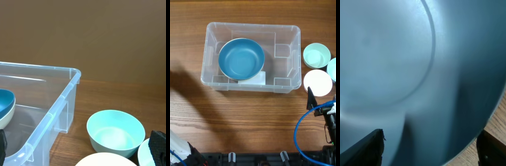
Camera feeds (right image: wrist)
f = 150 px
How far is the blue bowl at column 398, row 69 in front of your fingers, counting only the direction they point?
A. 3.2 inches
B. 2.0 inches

B. 2.0 inches

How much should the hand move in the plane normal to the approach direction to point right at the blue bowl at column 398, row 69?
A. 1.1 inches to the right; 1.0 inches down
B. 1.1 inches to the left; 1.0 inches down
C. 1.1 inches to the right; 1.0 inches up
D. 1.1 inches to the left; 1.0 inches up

D. 1.1 inches to the left; 1.0 inches up

